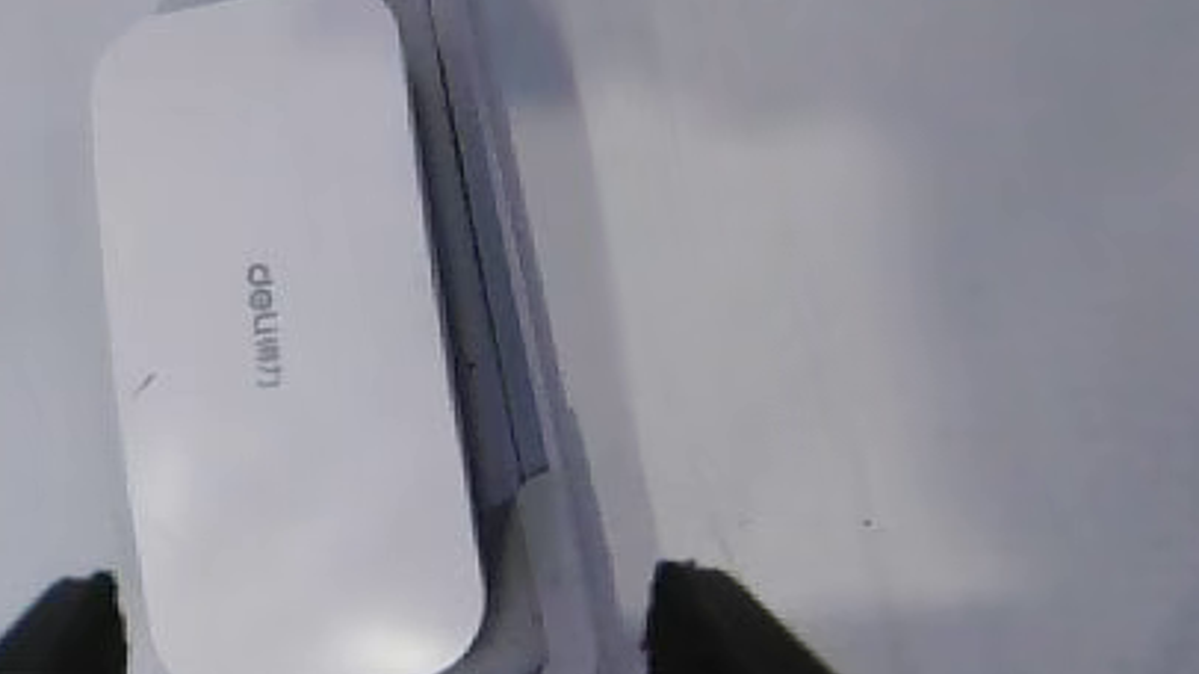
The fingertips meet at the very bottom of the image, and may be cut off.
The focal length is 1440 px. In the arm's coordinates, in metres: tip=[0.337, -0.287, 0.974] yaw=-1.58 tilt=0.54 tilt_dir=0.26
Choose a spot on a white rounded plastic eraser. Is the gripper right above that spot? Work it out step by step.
White rounded plastic eraser: at (276, 332)
Where the gripper would land: (479, 574)
Offset right in the picture ≈ -0.035 m
Offset up in the picture ≈ 0.043 m
Picture right, in the arm's axes = (cos(yaw), sin(yaw)) = (cos(-1.58), sin(-1.58)) = (-0.009, -1.000)
Picture up, in the arm's axes = (-sin(yaw), cos(yaw)) = (1.000, -0.009)
Move = offset right × picture right + offset up × picture up = -0.035 × (-0.009, -1.000) + 0.043 × (1.000, -0.009) = (0.043, 0.035) m
Target = tip + move = (0.337, -0.287) + (0.043, 0.035) = (0.380, -0.252) m
Length of the move = √(0.043² + 0.035²) = 0.055 m
Lined up (within 0.02 m)? 0.055 ≥ 0.02, so no
